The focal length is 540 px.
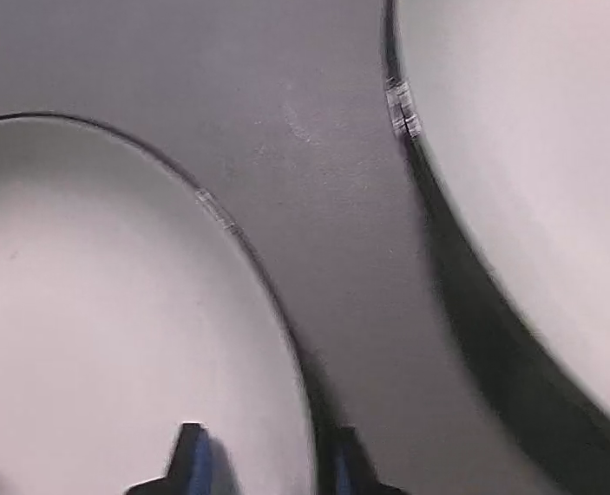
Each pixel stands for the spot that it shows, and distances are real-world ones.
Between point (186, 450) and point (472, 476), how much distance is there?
0.066 metres

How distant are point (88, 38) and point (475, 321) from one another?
14.8cm

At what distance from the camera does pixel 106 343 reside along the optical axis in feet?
0.419

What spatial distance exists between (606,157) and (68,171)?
131 mm

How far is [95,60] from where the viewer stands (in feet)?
0.520

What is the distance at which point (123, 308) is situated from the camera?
0.416ft

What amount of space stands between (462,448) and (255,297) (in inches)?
2.36

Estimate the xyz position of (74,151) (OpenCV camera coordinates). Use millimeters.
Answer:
(-55, -25, 121)

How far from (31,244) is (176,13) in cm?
8.5

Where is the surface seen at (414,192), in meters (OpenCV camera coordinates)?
(0.027, -0.014, 0.132)

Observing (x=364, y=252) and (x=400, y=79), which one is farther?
(x=364, y=252)

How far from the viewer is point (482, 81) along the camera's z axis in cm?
11.5

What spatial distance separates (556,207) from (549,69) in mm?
35

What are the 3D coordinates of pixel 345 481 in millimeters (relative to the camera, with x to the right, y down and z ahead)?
(8, 43, 93)

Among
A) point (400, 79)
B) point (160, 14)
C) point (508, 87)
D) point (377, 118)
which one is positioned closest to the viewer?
point (400, 79)

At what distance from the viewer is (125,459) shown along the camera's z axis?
121 millimetres

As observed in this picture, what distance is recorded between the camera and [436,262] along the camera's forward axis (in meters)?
0.127

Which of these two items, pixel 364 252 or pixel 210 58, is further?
pixel 210 58

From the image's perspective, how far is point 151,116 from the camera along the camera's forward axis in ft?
0.490

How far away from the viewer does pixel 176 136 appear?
0.146 metres

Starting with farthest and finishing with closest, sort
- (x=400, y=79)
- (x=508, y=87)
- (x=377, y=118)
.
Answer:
(x=377, y=118), (x=508, y=87), (x=400, y=79)

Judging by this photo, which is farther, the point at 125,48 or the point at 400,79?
the point at 125,48

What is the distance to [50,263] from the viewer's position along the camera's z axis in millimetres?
133
